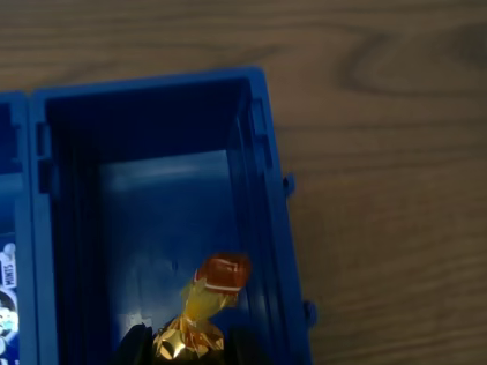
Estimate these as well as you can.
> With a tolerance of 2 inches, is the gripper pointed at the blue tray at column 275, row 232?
yes
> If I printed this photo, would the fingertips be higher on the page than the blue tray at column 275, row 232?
no
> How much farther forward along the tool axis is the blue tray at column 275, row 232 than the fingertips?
2.1 inches
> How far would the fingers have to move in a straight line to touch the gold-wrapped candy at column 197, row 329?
0.4 inches
